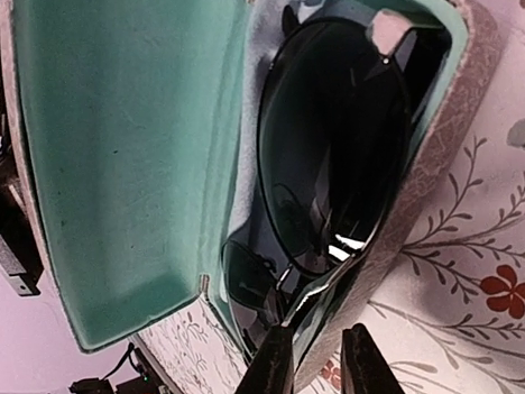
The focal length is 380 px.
> In the wrist cam view, is the case @ (126,2) up or down from where the gripper points, and by how much in cm?
I'd say 8 cm up.
> so is the case @ (126,2) left of the tool tip or what
(yes/no)
yes
> Compute the depth of the case @ (126,2) in camera coordinates. I need it in cm.
It's about 9 cm away.
